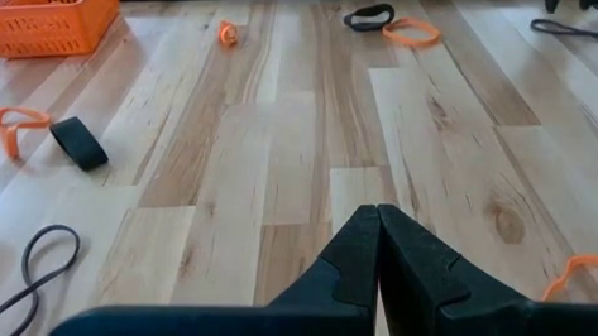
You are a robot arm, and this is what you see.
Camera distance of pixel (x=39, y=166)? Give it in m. 0.317 m.
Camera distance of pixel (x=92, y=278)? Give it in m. 0.240 m.
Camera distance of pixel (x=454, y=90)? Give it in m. 0.359 m.
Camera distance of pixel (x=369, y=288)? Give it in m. 0.062 m.
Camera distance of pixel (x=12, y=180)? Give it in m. 0.307 m.
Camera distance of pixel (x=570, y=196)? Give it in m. 0.255 m.
